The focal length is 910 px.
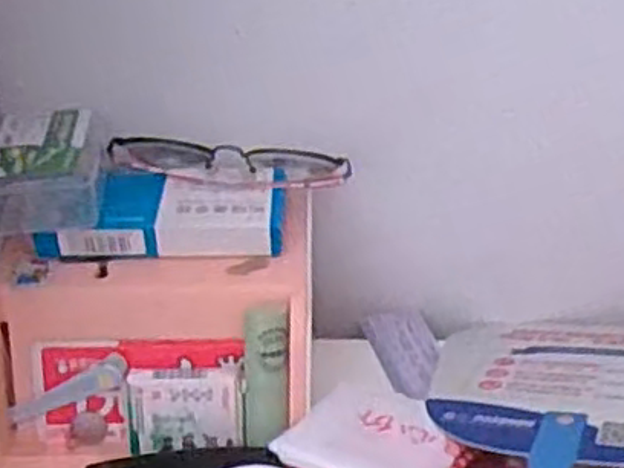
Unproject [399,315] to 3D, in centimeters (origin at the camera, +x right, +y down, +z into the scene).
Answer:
(5.7, 5.3, 58.9)

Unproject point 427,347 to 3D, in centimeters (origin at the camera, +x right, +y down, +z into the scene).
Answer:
(7.1, 7.0, 56.0)

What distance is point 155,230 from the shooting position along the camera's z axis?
0.477 m

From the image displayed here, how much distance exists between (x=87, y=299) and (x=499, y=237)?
1.007 ft

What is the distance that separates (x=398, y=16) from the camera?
64.7 centimetres

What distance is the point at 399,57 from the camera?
0.654 metres

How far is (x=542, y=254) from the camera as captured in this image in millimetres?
641

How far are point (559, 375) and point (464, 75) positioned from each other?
25.0cm

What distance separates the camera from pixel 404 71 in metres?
0.656

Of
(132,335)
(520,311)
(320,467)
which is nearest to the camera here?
(320,467)

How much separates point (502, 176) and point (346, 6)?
165 millimetres

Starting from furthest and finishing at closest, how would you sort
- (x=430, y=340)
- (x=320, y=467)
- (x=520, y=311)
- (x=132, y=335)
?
(x=520, y=311), (x=430, y=340), (x=132, y=335), (x=320, y=467)

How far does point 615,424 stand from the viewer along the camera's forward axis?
42.9 centimetres

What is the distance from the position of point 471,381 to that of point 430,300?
0.147m

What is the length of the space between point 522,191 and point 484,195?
1.06 inches

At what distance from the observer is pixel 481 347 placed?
21.66 inches

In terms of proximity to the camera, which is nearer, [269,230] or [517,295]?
[269,230]

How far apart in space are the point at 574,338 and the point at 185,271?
0.787ft

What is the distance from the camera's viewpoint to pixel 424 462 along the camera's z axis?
40.7 cm

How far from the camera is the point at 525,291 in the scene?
0.635 meters

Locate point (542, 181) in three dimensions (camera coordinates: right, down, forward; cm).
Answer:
(16.4, -3.8, 64.7)

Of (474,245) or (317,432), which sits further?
(474,245)

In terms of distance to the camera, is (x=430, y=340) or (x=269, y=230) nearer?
(x=269, y=230)
